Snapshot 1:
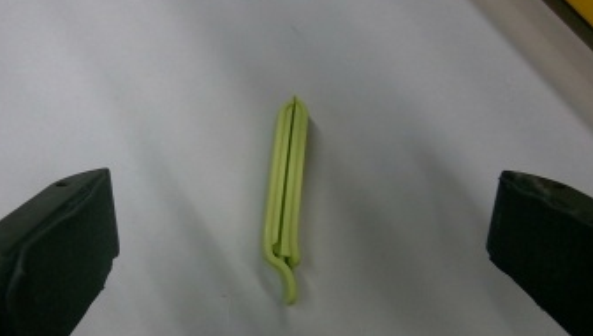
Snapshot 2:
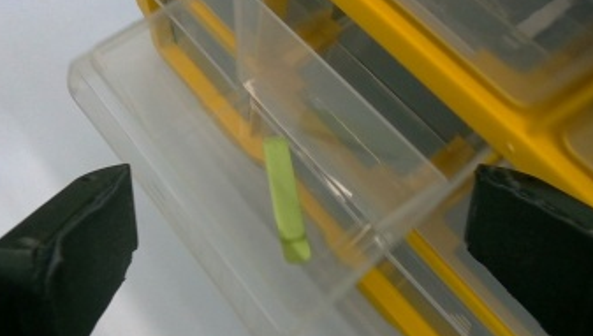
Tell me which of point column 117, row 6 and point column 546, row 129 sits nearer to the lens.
point column 546, row 129
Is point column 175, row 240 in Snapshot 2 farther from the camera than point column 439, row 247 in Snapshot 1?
Yep
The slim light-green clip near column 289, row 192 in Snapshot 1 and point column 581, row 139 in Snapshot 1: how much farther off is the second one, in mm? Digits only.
42
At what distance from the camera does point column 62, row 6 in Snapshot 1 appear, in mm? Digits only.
141
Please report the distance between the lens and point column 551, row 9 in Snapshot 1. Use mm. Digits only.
182
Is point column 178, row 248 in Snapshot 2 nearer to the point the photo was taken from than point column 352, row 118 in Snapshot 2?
Nope
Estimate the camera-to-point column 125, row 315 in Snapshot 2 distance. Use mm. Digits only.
275
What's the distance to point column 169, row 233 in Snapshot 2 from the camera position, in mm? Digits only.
303
